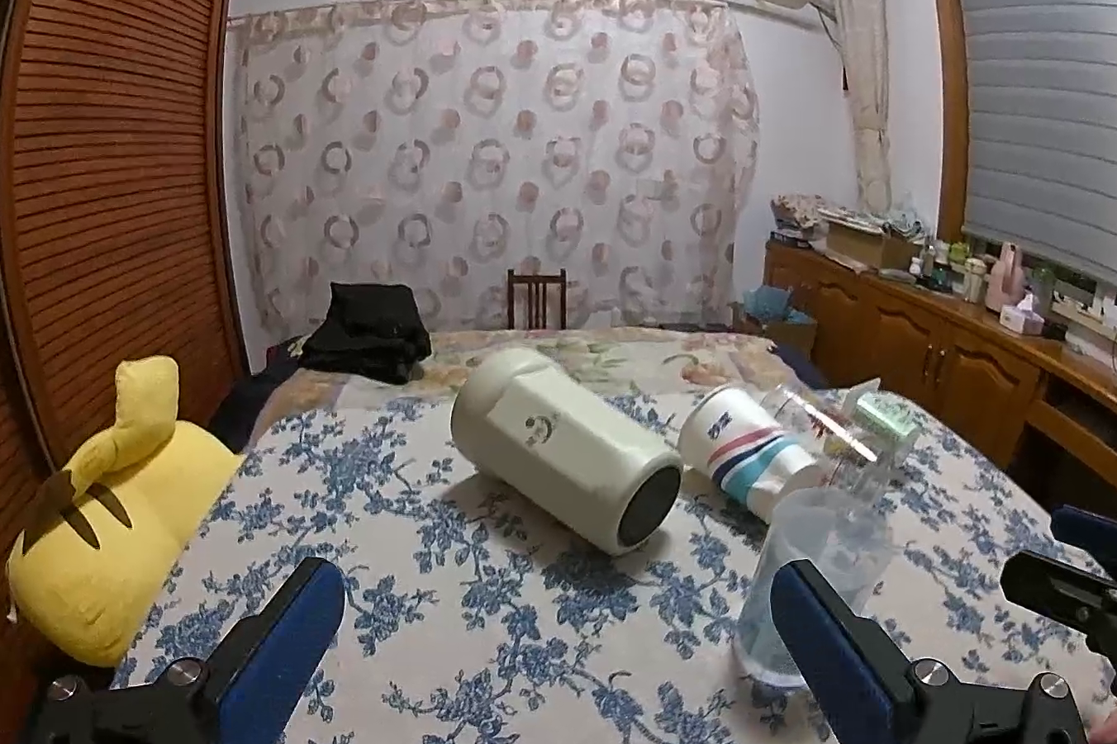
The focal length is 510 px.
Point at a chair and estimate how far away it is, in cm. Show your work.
Pixel: (538, 299)
Endpoints: (506, 299), (567, 299)
Size in pixels = 567 - 506 = 61 px
Real size: about 26.7 cm
Depth = focal length * real size / size in pixels = 510 * 26.7 / 61 = 223.2 cm
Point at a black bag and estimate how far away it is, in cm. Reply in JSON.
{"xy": [368, 332], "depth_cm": 122.5}
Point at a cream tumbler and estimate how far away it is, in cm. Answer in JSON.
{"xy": [567, 460], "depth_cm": 29.1}
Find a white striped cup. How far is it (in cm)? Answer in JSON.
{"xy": [744, 447], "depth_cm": 32.4}
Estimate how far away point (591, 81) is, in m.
1.77
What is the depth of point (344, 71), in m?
1.61
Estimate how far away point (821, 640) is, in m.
0.08
